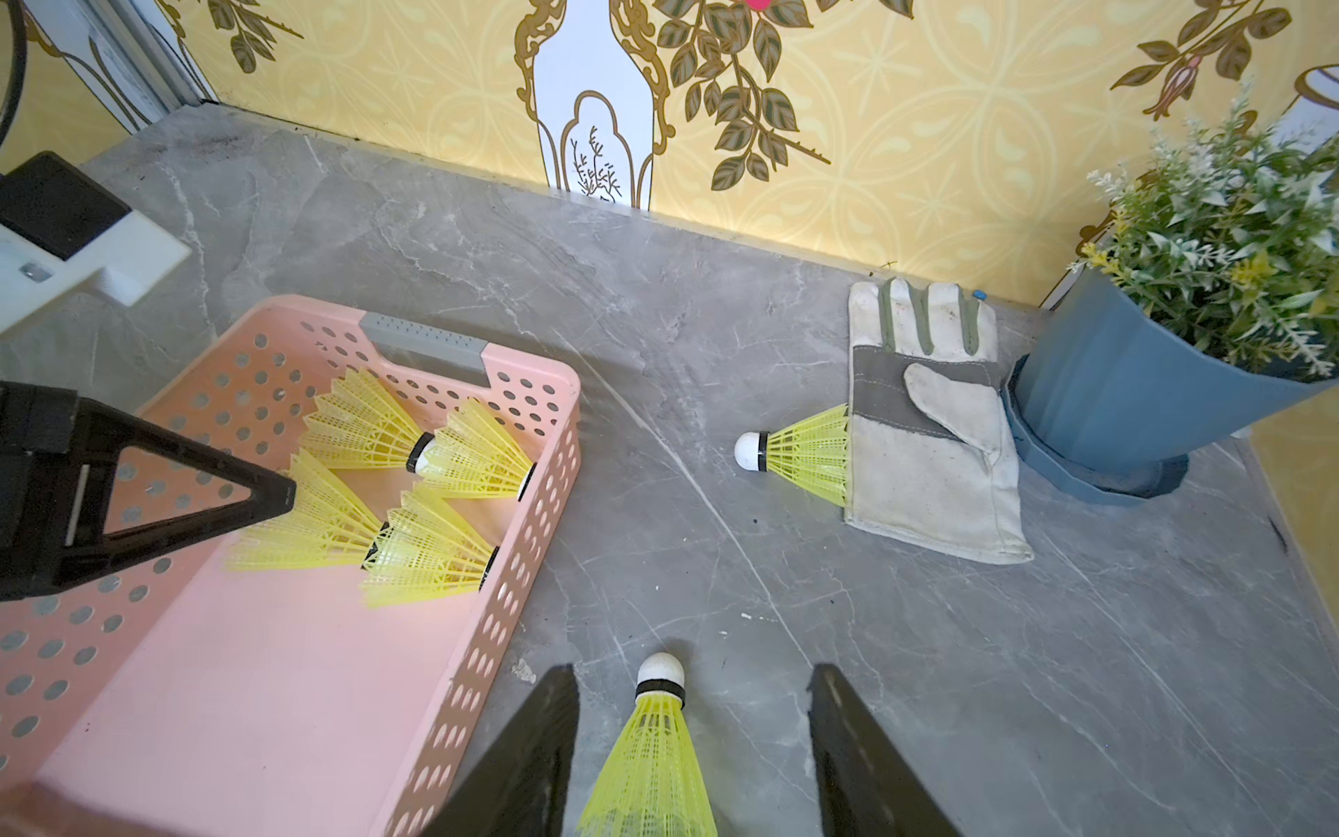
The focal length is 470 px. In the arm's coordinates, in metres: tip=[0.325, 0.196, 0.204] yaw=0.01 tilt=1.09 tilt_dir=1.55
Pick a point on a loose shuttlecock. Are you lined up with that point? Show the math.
Loose shuttlecock: pixel (653, 747)
Where the gripper would land, going straight down: (666, 748)
Gap right in the image ~ -0.006 m
Gap up in the image ~ 0.001 m
Image right, in the arm's axes = (cos(yaw), sin(yaw)) = (cos(0.01), sin(0.01)) = (1.000, 0.010)
Image up, in the arm's axes = (-sin(yaw), cos(yaw)) = (-0.010, 1.000)
Move = gap right * image right + gap up * image up = -0.006 * (1.000, 0.010) + 0.001 * (-0.010, 1.000) = (-0.006, 0.001) m
Target = tip + move = (0.325, 0.196) + (-0.006, 0.001) = (0.319, 0.197) m
Distance to move = sqrt((-0.006)**2 + 0.001**2) = 0.006 m
Lined up (within 0.02 m)? 0.006 < 0.02, so yes
